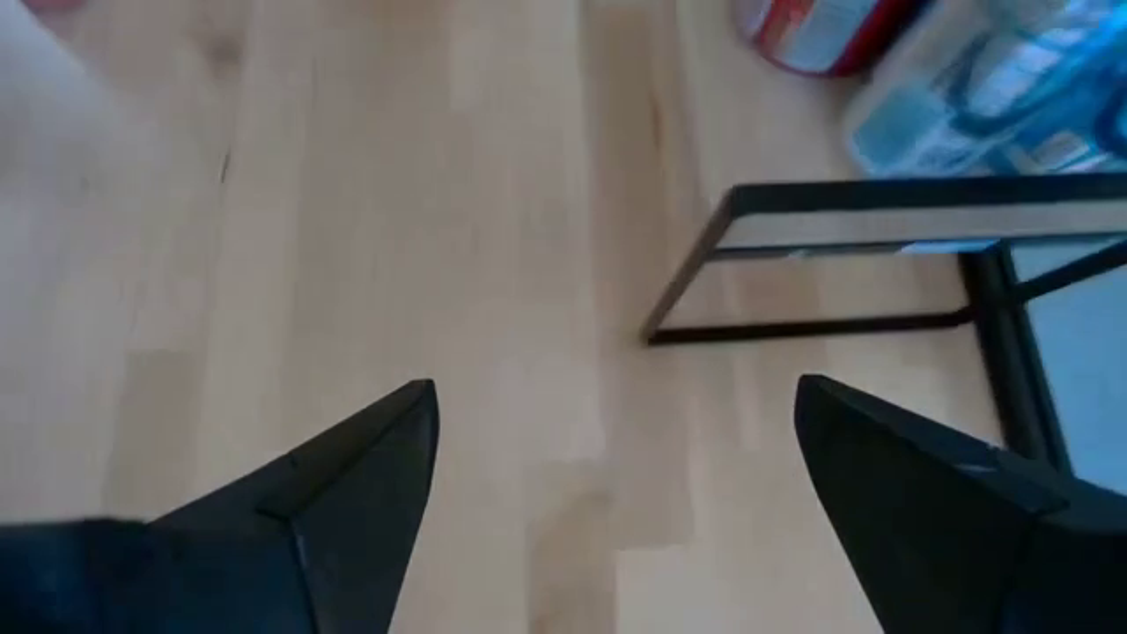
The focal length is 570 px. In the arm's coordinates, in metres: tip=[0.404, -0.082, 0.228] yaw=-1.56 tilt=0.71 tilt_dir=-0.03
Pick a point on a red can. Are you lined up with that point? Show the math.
Red can: pixel (819, 36)
Where the gripper would land if lowered vertically: (566, 488)
Gap right in the image ≈ 0.085 m
Gap up in the image ≈ 0.145 m
Image right, in the arm's axes = (cos(yaw), sin(yaw)) = (cos(-1.56), sin(-1.56)) = (0.011, -1.000)
Image up, in the arm's axes = (-sin(yaw), cos(yaw)) = (1.000, 0.011)
Move = gap right × image right + gap up × image up = 0.085 × (0.011, -1.000) + 0.145 × (1.000, 0.011) = (0.146, -0.083) m
Goal = tip + move = (0.404, -0.082) + (0.146, -0.083) = (0.550, -0.165) m
Distance to move = √(0.146² + (-0.083)²) = 0.168 m
Lined up (within 0.02 m)? 0.168 ≥ 0.02, so no
